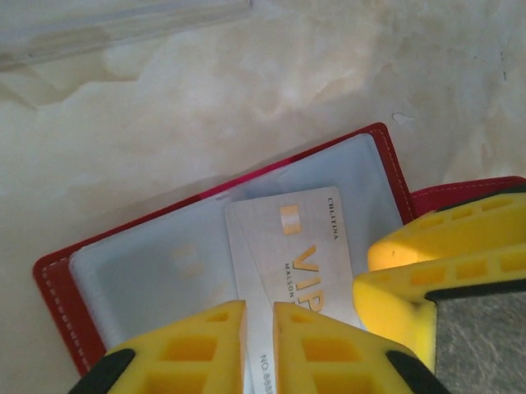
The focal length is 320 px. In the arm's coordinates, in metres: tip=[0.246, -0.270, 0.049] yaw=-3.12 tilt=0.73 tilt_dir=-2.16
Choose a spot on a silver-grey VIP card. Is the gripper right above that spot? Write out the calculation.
Silver-grey VIP card: pixel (308, 246)
Spot straight below the gripper: (230, 303)
Gap right in the picture ≈ 0.033 m
Gap up in the picture ≈ 0.019 m
Picture right, in the arm's axes = (cos(yaw), sin(yaw)) = (cos(-3.12), sin(-3.12)) = (-1.000, -0.022)
Picture up, in the arm's axes = (-sin(yaw), cos(yaw)) = (0.022, -1.000)
Move = gap right × picture right + gap up × picture up = 0.033 × (-1.000, -0.022) + 0.019 × (0.022, -1.000) = (-0.033, -0.020) m
Target = tip + move = (0.246, -0.270) + (-0.033, -0.020) = (0.213, -0.290) m
Length of the move = √((-0.033)² + (-0.020)²) = 0.039 m
Lined up (within 0.02 m)? 0.039 ≥ 0.02, so no
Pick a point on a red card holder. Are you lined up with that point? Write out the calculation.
Red card holder: pixel (58, 282)
Spot straight below the gripper: (230, 303)
Gap right in the picture ≈ -0.054 m
Gap up in the picture ≈ 0.008 m
Picture right, in the arm's axes = (cos(yaw), sin(yaw)) = (cos(-3.12), sin(-3.12)) = (-1.000, -0.022)
Picture up, in the arm's axes = (-sin(yaw), cos(yaw)) = (0.022, -1.000)
Move = gap right × picture right + gap up × picture up = -0.054 × (-1.000, -0.022) + 0.008 × (0.022, -1.000) = (0.054, -0.007) m
Target = tip + move = (0.246, -0.270) + (0.054, -0.007) = (0.300, -0.277) m
Length of the move = √(0.054² + (-0.007)²) = 0.054 m
Lined up (within 0.02 m)? 0.054 ≥ 0.02, so no
